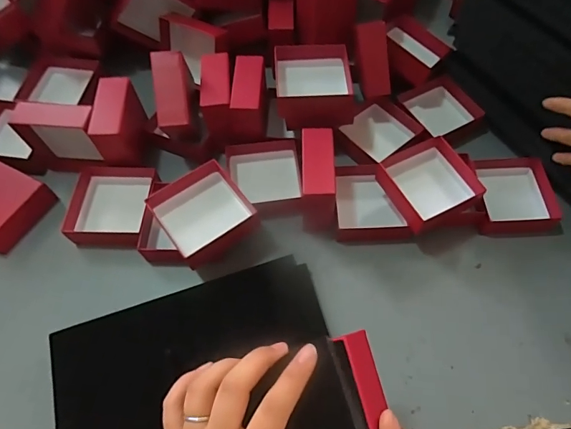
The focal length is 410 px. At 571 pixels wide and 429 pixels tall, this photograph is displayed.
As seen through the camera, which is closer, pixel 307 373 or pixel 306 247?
pixel 307 373

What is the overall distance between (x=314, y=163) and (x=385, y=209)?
5.00 inches

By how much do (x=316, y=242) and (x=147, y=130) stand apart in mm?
264

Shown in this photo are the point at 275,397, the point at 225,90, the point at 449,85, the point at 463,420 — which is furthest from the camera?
the point at 449,85

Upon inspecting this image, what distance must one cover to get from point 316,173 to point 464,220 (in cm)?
18.8

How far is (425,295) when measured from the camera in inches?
17.71

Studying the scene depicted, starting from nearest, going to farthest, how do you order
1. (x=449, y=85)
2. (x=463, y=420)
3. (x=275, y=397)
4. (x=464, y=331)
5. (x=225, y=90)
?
(x=275, y=397)
(x=463, y=420)
(x=464, y=331)
(x=225, y=90)
(x=449, y=85)

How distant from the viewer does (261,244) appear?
0.478 m

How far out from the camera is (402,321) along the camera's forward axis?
17.15 inches

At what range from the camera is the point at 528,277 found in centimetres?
45.6

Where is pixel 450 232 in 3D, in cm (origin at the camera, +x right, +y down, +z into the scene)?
(20.0, 2.1, 48.0)

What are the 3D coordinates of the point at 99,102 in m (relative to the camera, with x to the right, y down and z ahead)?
(-0.214, -0.129, 0.493)

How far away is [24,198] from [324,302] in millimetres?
365

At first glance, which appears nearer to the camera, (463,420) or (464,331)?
(463,420)

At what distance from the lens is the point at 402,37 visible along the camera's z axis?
60.5 centimetres

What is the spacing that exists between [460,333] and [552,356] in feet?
0.319

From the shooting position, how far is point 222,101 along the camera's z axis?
485 millimetres

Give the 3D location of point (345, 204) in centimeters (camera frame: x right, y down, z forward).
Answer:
(7.6, -1.3, 51.1)

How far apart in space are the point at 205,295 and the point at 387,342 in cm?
19.7

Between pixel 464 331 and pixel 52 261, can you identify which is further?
pixel 52 261

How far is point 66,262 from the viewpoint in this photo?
52.0 centimetres

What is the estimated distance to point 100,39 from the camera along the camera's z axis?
584 mm

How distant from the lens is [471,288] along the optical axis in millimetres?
457
